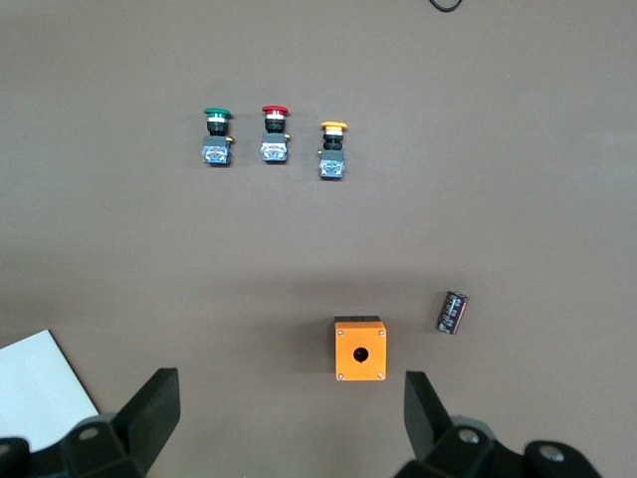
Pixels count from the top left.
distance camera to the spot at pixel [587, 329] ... 61.5 cm
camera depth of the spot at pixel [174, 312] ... 61.2 cm
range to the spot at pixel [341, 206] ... 59.4 cm
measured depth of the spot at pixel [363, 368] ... 55.6 cm
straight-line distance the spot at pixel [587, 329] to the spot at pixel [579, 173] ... 24.9 cm
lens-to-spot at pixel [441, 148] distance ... 58.5 cm
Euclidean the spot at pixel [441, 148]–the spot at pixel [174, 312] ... 48.8 cm
